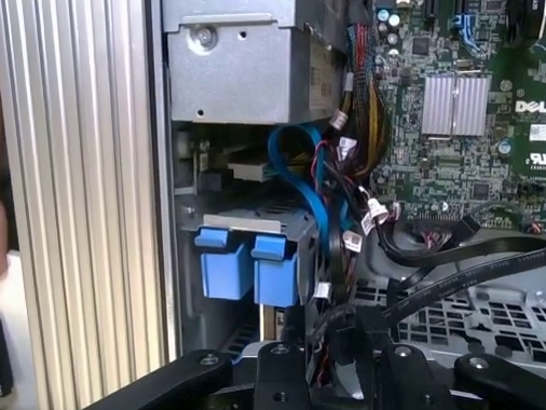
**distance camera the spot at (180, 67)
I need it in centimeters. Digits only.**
20.9

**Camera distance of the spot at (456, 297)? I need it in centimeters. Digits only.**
34.1

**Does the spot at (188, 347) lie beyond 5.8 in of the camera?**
yep

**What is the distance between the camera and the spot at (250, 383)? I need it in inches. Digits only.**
4.4

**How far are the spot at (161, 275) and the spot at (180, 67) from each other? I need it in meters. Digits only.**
0.111

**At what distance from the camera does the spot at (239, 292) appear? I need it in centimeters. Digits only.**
23.8

